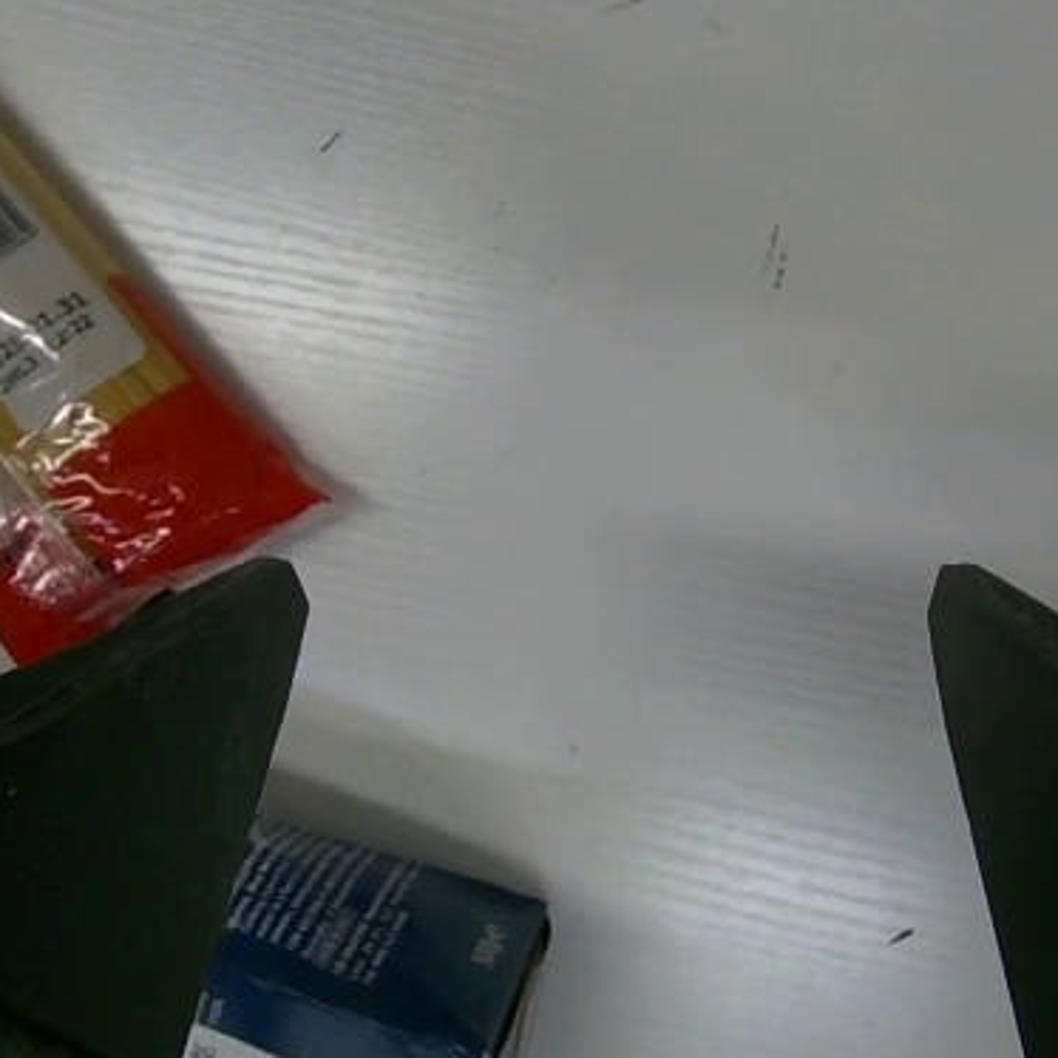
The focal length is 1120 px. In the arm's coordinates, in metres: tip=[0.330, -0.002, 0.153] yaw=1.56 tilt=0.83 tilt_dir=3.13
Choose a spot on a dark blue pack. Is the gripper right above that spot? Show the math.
Dark blue pack: at (375, 974)
Going straight down, the gripper lands at: (635, 498)
Error right in the picture: about -0.054 m
Error up in the picture: about -0.098 m
Picture right, in the arm's axes = (cos(yaw), sin(yaw)) = (cos(1.56), sin(1.56)) = (0.011, 1.000)
Picture up, in the arm's axes = (-sin(yaw), cos(yaw)) = (-1.000, 0.011)
Move = error right * picture right + error up * picture up = -0.054 * (0.011, 1.000) + (-0.098) * (-1.000, 0.011) = (0.097, -0.055) m
New position = tip + move = (0.330, -0.002) + (0.097, -0.055) = (0.427, -0.057) m
Distance to move = sqrt(0.097^2 + (-0.055)^2) = 0.112 m
Lined up (within 0.02 m)? 0.112 >= 0.02, so no
